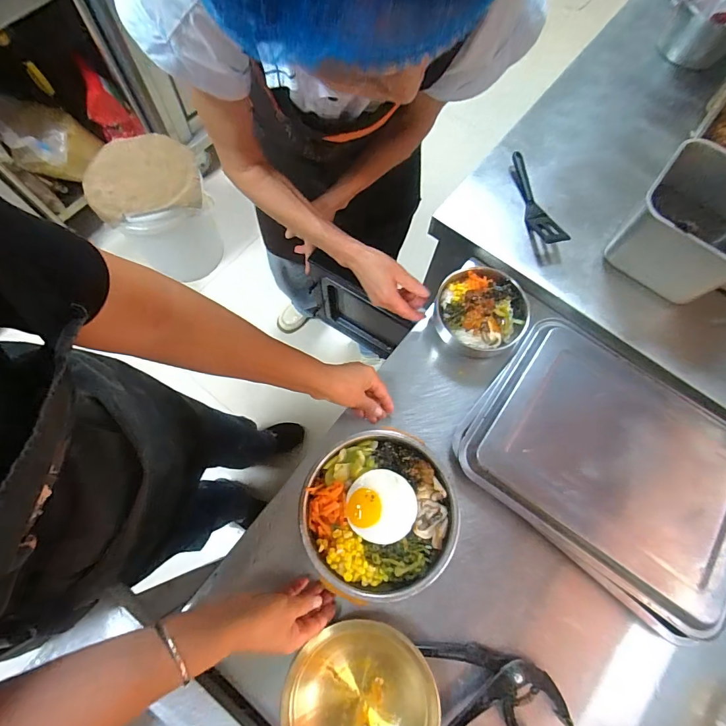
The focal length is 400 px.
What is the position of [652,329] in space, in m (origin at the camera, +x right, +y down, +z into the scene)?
(0.463, -0.053, 0.646)

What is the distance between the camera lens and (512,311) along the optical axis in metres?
0.608

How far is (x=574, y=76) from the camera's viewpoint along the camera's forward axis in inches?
31.90

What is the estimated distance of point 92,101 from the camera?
118.9 centimetres

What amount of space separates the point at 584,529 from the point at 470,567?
0.156 m

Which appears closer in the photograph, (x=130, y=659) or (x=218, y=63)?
(x=130, y=659)

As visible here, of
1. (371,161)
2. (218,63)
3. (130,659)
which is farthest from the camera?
(371,161)

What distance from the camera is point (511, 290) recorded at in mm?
611

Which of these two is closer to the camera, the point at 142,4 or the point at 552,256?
the point at 142,4

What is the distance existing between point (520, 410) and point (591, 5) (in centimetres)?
259.6

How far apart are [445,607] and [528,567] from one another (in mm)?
124

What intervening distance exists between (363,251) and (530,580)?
0.496 m

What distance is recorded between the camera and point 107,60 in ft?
3.829

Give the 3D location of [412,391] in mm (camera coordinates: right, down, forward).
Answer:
(76, 44, 618)

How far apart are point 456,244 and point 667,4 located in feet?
2.469

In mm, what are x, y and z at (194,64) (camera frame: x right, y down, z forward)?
(-164, -290, 392)

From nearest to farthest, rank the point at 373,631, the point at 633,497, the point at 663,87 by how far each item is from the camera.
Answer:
the point at 373,631
the point at 633,497
the point at 663,87

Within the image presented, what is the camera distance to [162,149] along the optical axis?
1167 mm

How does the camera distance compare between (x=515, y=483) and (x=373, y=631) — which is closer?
(x=373, y=631)

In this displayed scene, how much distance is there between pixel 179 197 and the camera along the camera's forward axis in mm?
1140

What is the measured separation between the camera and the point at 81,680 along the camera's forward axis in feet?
1.035

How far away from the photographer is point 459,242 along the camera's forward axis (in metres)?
0.696

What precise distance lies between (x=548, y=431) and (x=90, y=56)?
1563mm
